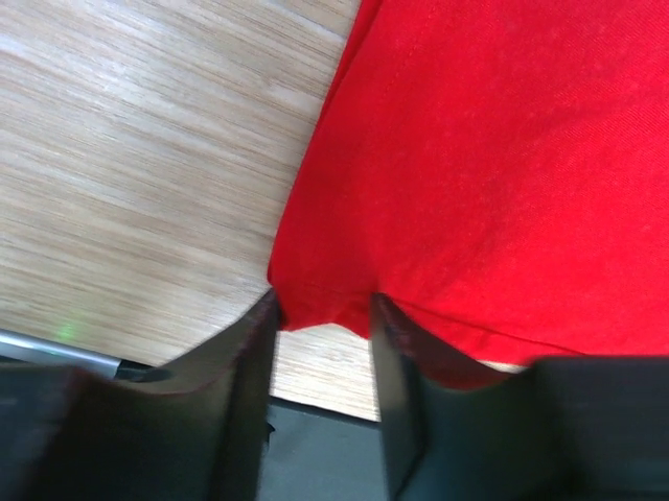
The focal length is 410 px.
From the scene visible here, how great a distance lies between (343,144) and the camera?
127mm

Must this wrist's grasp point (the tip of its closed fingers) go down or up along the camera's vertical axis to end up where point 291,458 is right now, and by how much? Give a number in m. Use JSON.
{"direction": "down", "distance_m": 0.081}

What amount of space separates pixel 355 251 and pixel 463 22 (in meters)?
0.076

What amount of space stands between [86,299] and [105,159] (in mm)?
55

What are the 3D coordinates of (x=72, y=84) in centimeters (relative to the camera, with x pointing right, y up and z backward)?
(-7.4, 4.7, -11.4)

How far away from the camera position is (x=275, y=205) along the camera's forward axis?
136mm

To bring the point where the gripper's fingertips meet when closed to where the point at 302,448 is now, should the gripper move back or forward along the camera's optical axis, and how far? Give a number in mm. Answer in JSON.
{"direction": "forward", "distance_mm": 44}

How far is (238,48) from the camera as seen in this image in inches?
4.43

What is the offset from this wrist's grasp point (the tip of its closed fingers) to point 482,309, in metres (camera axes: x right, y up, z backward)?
(0.062, -0.004, -0.013)

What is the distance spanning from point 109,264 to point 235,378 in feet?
0.297

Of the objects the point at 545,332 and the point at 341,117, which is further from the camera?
the point at 545,332

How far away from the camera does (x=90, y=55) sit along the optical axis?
11.1 centimetres

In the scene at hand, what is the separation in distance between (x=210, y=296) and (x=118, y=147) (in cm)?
5.9

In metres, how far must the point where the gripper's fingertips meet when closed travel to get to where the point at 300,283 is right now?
0.012

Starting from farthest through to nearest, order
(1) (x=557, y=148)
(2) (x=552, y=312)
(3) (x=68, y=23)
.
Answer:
1. (2) (x=552, y=312)
2. (1) (x=557, y=148)
3. (3) (x=68, y=23)

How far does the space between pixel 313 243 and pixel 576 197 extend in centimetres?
9.3

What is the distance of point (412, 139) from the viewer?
0.127 m

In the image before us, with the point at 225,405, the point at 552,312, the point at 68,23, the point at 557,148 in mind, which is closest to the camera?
the point at 225,405

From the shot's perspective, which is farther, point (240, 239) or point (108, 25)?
point (240, 239)

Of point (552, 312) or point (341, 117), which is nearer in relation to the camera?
point (341, 117)

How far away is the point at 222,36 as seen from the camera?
11.1 cm

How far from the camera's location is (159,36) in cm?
11.0

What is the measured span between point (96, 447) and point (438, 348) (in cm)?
7.4

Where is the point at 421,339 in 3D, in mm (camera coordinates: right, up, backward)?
(21, -21, -100)

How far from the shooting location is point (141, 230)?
5.37 inches

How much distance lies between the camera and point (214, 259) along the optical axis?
0.144 m

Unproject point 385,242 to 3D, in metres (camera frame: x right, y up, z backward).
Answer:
(0.017, 0.004, -0.144)
